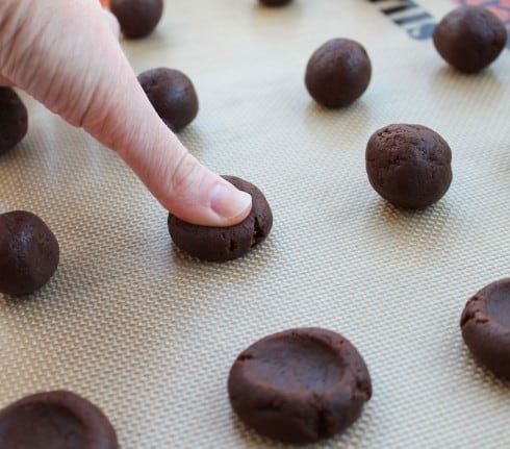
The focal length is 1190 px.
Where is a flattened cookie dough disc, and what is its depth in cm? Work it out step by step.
Pixel: (300, 384)
Edge pixels: (228, 391), (370, 379)
Size in the image = sqrt((370 - 228)**2 + (391 - 379)**2) = 143 px
Physical size ~ 3.9 cm
Distance = focal length * physical size / size in the image = 1190 * 3.9 / 143 = 32.5 cm
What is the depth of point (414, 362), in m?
0.35
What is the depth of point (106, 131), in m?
0.35
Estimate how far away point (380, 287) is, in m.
0.37
